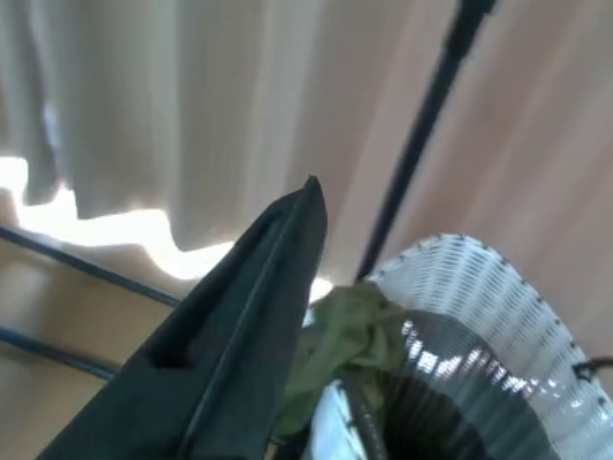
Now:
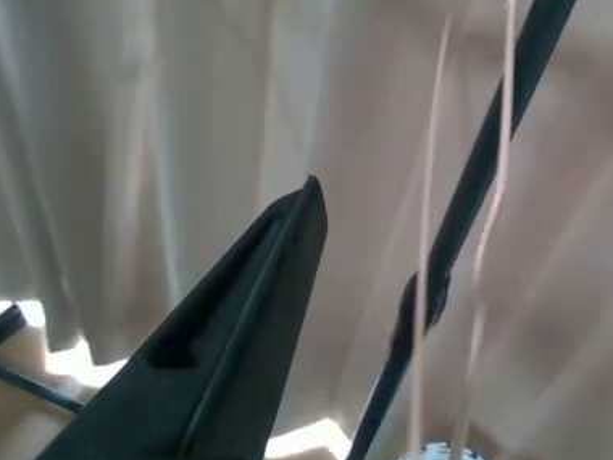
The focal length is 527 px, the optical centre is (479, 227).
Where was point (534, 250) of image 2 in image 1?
[519, 46]
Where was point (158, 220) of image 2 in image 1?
[125, 28]
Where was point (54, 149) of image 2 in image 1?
out of view
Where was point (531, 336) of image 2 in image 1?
[511, 156]
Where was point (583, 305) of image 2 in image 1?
[562, 114]
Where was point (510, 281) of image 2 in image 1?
[494, 86]
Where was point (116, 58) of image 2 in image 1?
out of view
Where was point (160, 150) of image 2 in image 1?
out of view
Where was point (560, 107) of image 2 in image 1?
out of view
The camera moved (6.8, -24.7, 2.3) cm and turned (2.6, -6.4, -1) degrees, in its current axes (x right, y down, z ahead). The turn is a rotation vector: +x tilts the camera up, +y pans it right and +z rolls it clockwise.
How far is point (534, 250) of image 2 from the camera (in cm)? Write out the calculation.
In image 1: (519, 46)
Lens distortion: small
Corrected for the turn = (519, 46) rotated by (-2.6, 6.4, 1) degrees = (581, 71)
Parallax in y = 71 - 250 = -179 px
Pixels from centre = 71 - 227 = -156 px
Depth = (focal length * move down - pixels from centre * move ahead) / parallax = (527 * (-24.7) - (-156) * 2.3) / (-179) = (-13016.9 - (-358.8)) / (-179) = -12658.1 / (-179) = 70.7 cm
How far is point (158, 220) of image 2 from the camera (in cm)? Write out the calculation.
In image 1: (125, 28)
Lens distortion: small
Corrected for the turn = (125, 28) rotated by (-2.6, 6.4, 1) degrees = (212, 61)
Parallax in y = 61 - 220 = -159 px
Pixels from centre = 61 - 227 = -166 px
Depth = (focal length * move down - pixels from centre * move ahead) / parallax = (527 * (-24.7) - (-166) * 2.3) / (-159) = (-13016.9 - (-381.8)) / (-159) = -12635.1 / (-159) = 79.5 cm
